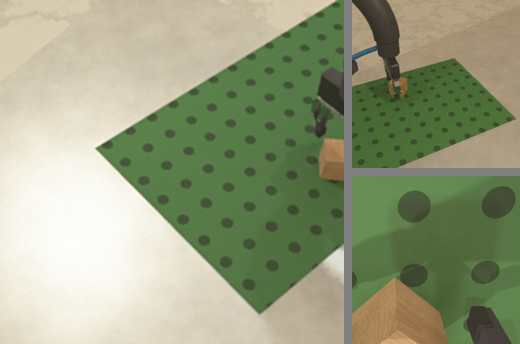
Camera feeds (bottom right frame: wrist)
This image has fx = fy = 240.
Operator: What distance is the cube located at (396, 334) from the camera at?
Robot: 4.5 in
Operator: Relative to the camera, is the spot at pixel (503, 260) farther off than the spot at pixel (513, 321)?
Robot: no
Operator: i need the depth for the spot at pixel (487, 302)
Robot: 6.8 in
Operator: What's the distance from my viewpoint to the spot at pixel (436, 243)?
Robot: 5.6 in
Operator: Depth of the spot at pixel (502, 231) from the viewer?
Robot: 5.7 in
